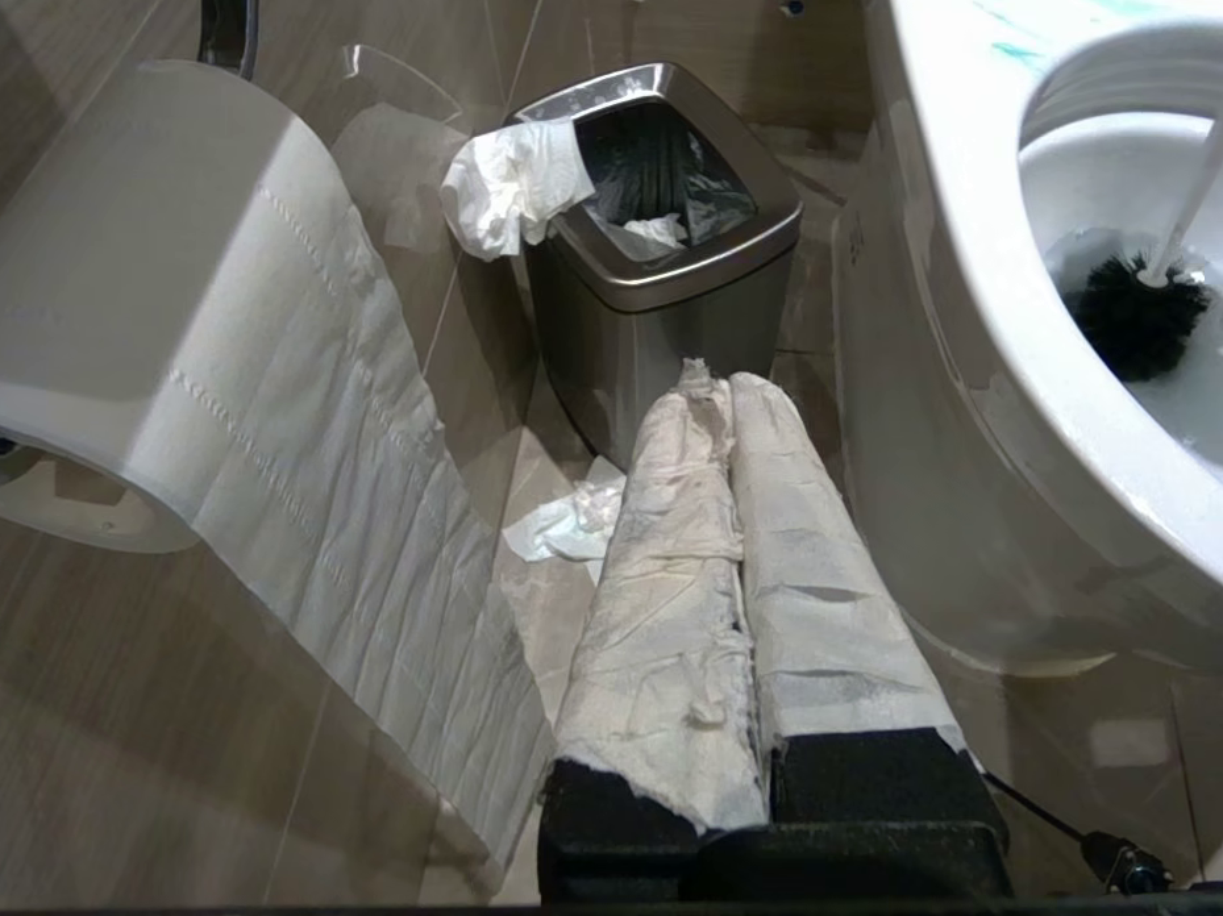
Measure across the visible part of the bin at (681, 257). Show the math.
Physical size ≈ 22.2 cm
Opposite edges: (531, 288), (798, 234)
Size in pixels = √((798 − 531)² + (288 − 234)²) = 272 px
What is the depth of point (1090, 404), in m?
0.40
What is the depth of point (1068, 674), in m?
0.77
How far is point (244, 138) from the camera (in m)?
0.21
